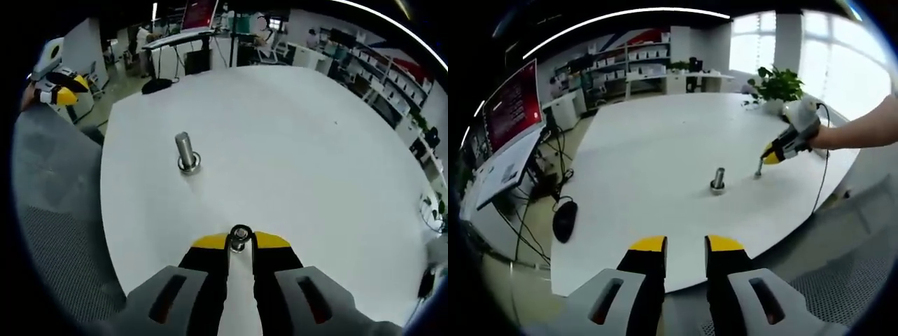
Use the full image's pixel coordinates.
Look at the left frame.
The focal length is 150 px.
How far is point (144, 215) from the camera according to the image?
0.575ft

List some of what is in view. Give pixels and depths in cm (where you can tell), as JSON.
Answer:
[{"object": "worktop", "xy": [301, 154], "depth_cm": 26.1}, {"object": "red screen", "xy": [200, 12]}, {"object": "upright stud", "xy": [185, 152], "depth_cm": 19.0}]

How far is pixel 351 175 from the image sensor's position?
9.48 inches

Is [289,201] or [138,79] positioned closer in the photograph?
[289,201]

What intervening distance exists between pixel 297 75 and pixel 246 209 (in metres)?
0.708

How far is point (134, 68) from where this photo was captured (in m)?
2.954

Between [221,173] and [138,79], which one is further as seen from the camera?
[138,79]

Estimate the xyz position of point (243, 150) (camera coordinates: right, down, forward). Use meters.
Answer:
(0.013, -0.029, 0.256)

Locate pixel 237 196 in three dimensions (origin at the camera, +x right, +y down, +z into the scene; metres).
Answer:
(0.003, 0.040, 0.206)

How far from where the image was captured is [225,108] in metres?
0.332

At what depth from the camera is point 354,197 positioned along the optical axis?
8.29 inches

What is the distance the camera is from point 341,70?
8.744 ft

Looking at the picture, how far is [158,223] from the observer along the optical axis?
173 mm

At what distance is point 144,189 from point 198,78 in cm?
43.8

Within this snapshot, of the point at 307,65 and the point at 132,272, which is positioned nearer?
the point at 132,272

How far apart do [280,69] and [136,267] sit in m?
0.863

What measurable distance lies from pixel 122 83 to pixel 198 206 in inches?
176.41

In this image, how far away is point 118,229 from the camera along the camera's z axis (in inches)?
6.09
